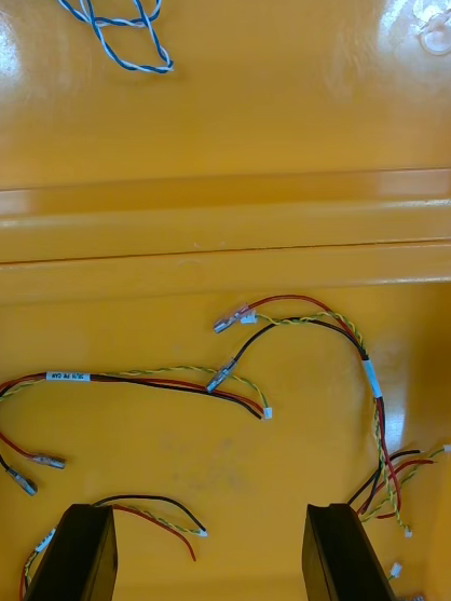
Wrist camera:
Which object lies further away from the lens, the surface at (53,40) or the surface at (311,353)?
surface at (311,353)
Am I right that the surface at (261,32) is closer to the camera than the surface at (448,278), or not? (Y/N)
N
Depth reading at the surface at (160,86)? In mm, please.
184
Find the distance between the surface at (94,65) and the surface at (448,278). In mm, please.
165
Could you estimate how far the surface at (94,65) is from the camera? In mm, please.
179
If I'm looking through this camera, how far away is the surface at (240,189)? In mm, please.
179
